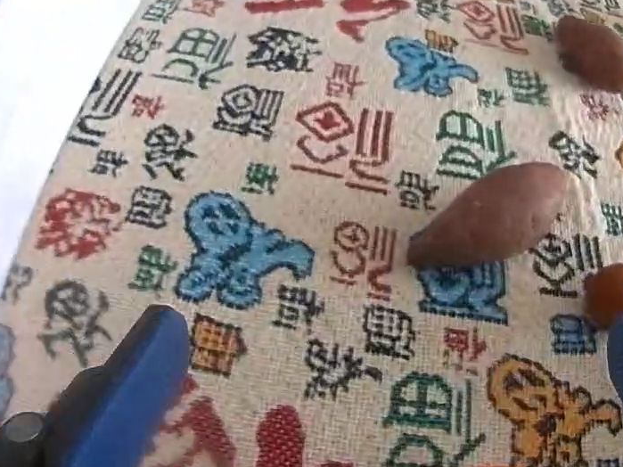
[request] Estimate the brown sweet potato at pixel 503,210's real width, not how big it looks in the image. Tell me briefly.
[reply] About 3.6 cm, judging by the image.
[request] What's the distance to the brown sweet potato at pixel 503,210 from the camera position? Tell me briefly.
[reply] The camera is 23.2 cm from the brown sweet potato at pixel 503,210.
